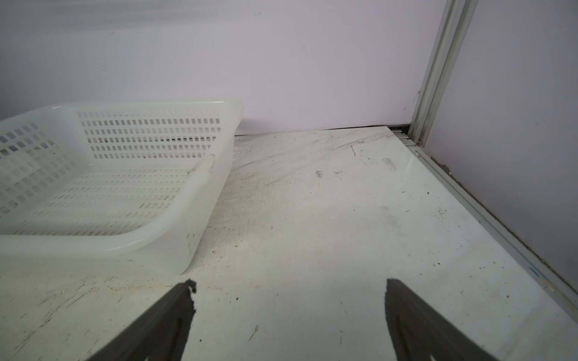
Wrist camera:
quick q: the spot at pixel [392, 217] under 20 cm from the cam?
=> No
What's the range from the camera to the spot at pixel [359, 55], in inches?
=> 15.3 in
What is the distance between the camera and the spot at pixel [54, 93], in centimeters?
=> 39.5 cm
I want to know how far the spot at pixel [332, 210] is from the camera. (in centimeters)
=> 27.8 cm
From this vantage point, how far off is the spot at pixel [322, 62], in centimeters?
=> 39.1 cm
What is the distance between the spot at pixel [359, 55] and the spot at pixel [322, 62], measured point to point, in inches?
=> 2.9 in
